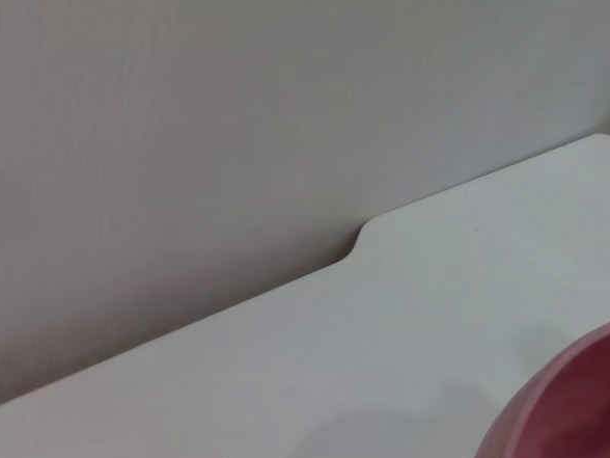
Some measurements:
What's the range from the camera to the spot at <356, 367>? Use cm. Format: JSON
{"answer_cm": 36.6}

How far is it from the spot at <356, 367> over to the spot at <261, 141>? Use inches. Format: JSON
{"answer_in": 5.5}

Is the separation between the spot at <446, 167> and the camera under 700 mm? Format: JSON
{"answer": true}

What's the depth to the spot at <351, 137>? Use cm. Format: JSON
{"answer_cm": 38.9}

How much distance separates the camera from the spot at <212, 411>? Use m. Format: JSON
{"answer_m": 0.324}

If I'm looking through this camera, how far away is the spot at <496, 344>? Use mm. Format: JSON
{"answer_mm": 405}

